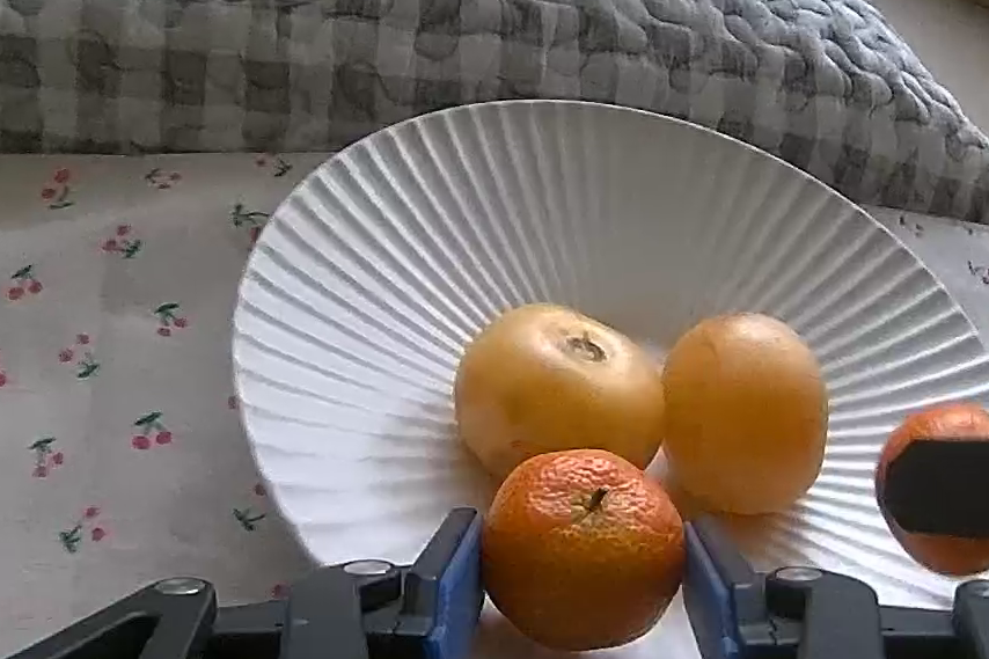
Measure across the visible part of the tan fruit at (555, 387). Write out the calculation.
Actual size ≈ 4.8 cm
Edges: (455, 393), (660, 382)
Apparent size = √((660 - 455)² + (393 - 382)²) = 205 px
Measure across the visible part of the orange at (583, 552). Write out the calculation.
Actual size ≈ 3.4 cm
Edges: (583, 449), (583, 650)
Apparent size = 650 - 449 = 201 px
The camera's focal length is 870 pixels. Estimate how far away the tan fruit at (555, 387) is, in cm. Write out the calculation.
Distance from the camera = focal length · actual size / apparent size = 870 · 4.8 / 205 = 20.4 cm
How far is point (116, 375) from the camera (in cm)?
21.2
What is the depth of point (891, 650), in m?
0.10
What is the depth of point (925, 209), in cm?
38.6
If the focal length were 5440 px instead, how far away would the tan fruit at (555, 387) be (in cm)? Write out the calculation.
Distance from the camera = focal length · actual size / apparent size = 5440 · 4.8 / 205 = 127.4 cm
